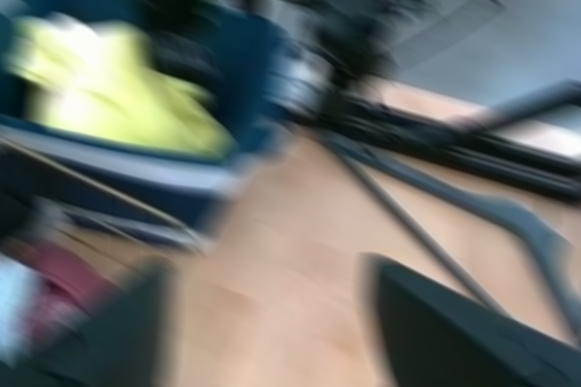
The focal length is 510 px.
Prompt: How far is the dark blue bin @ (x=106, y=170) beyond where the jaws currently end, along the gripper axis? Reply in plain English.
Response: Only counting the approach direction, the dark blue bin @ (x=106, y=170) is forward of the fingertip plane by 29.0 cm.

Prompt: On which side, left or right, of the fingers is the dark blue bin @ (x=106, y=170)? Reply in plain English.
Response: The dark blue bin @ (x=106, y=170) is positioned to the gripper's left.

